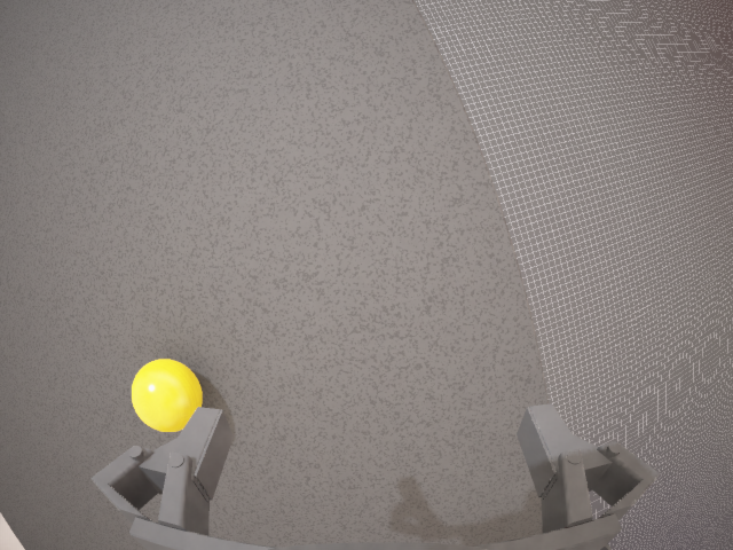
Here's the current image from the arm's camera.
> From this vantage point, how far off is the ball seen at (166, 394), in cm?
~21.0 cm
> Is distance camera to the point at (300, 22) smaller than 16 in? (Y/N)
Y
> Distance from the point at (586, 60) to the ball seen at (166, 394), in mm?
~1597 mm
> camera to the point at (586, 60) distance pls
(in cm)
~103.9 cm
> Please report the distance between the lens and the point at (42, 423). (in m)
~0.285 m
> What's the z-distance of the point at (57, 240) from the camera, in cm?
~26.1 cm
